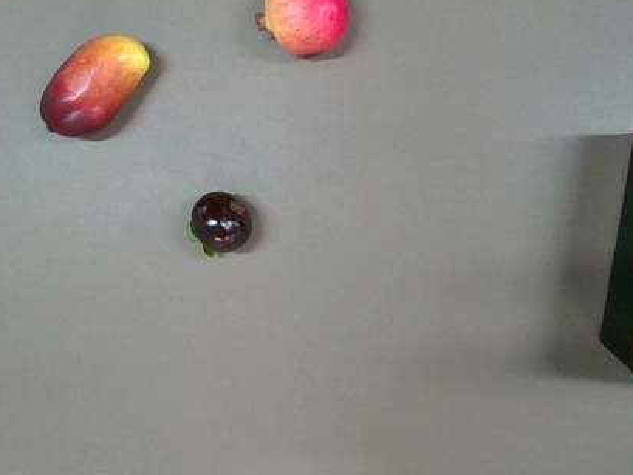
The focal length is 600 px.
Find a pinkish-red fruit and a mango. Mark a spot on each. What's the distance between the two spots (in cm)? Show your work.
Pinkish-red fruit: at (305, 14), depth ≈ 53.1 cm
Mango: at (88, 90), depth ≈ 56.2 cm
Difference across the image ≈ 21.4 cm
Depth difference = 56.2 - 53.1 = 3.1 cm
Straight-line distance = sqrt(difference across the image^2 + depth difference^2) = sqrt(21.4^2 + 3.1^2) = 21.6 cm
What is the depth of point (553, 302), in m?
0.627
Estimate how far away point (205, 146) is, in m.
0.618
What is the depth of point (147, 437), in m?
0.663
